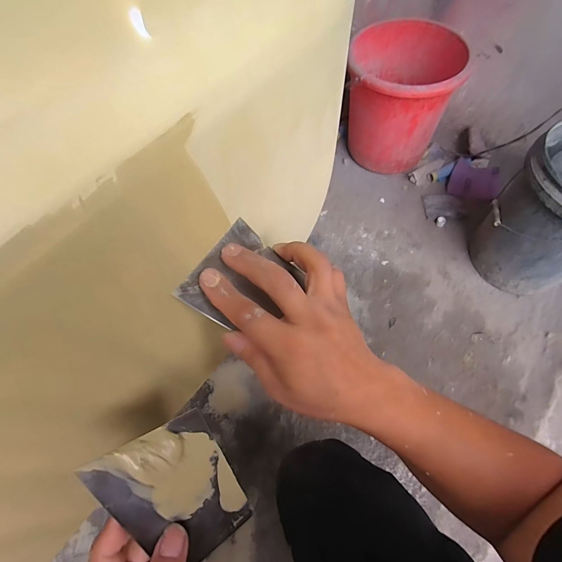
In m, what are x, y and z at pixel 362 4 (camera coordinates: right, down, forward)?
(0.294, -0.980, 1.237)

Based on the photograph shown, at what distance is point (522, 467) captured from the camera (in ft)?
0.787

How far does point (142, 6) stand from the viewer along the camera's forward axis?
0.157 metres

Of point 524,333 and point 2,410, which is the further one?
point 524,333

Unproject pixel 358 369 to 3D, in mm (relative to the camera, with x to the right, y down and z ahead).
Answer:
(55, 64, 226)

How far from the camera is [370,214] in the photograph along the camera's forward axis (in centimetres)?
114.5

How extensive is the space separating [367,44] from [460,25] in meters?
0.298

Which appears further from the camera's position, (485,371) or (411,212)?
(411,212)

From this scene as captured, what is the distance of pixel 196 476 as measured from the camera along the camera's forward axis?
8.89 inches

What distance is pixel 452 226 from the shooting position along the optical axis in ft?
3.615

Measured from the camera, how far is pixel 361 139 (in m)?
1.171

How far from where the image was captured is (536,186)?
2.379ft

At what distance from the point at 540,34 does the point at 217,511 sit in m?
1.432

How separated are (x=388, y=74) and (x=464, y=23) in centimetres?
25.9

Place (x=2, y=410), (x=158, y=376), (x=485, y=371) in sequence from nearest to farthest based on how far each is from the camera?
(x=2, y=410)
(x=158, y=376)
(x=485, y=371)

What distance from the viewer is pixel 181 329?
247 millimetres

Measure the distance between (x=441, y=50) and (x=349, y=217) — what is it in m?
0.591

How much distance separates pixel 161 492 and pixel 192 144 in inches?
8.68

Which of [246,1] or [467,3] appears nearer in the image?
[246,1]

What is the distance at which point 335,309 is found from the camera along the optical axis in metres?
0.239

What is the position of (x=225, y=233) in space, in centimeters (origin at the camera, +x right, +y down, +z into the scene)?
(-4.0, -3.2, 23.8)

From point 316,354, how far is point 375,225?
978mm

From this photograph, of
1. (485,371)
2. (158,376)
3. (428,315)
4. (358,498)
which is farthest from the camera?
(428,315)
